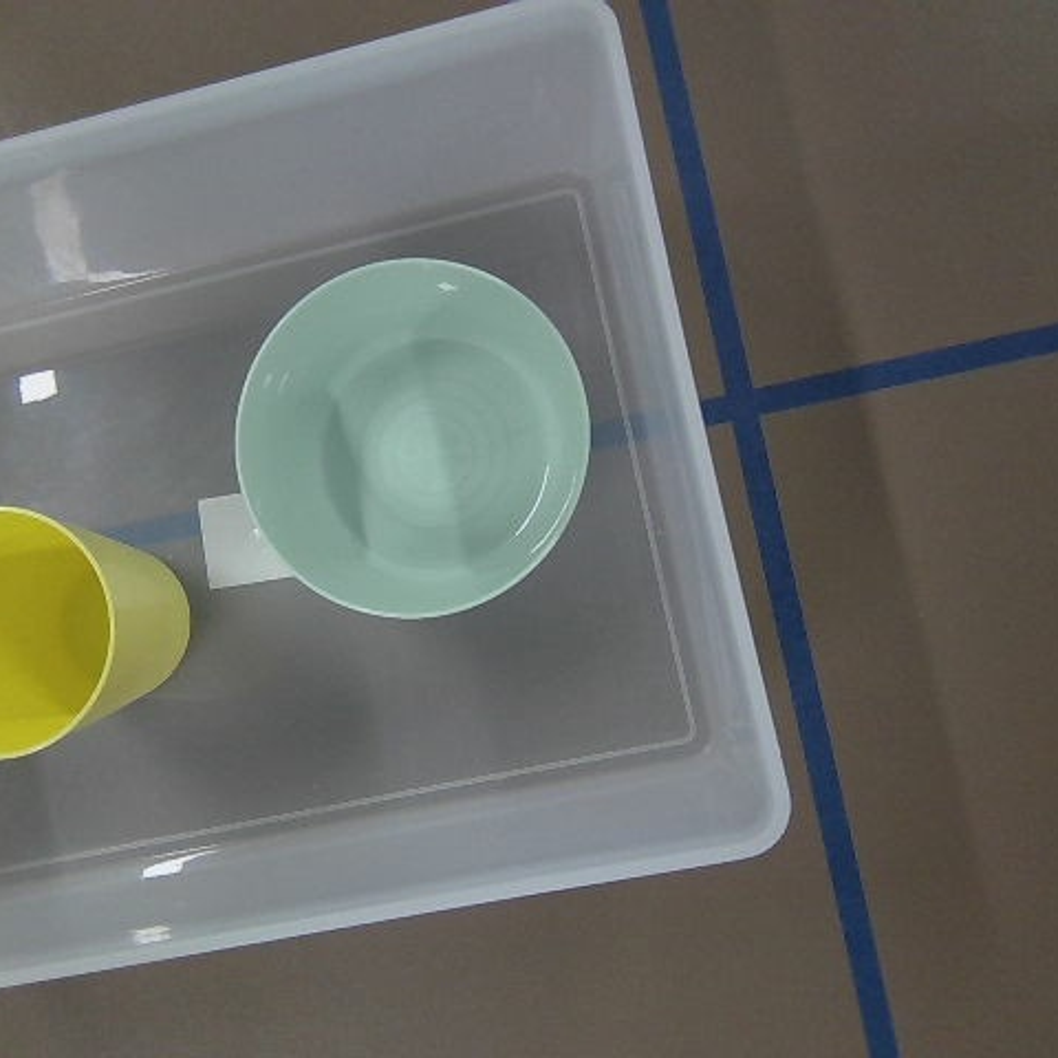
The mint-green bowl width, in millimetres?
121 millimeters.
